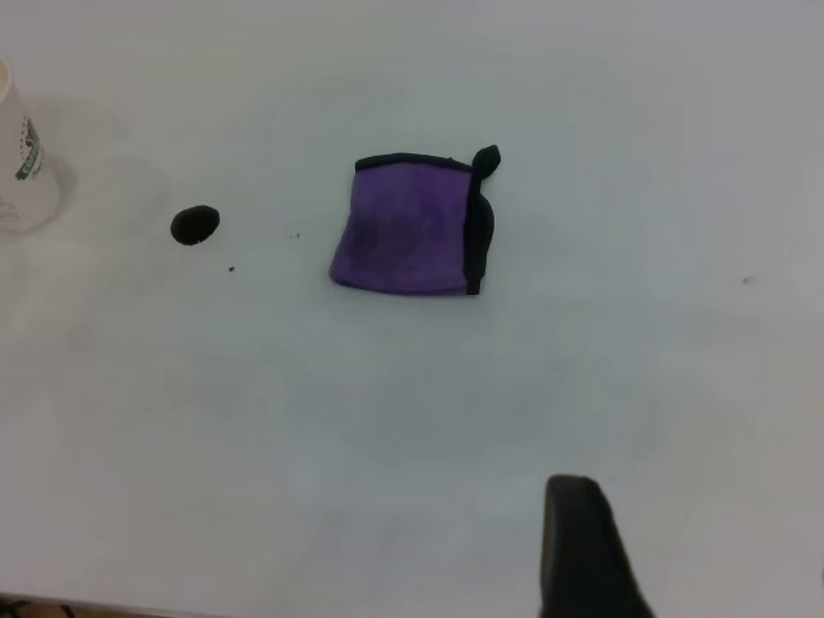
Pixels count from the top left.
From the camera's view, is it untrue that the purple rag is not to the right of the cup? yes
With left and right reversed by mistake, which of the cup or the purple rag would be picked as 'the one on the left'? the purple rag
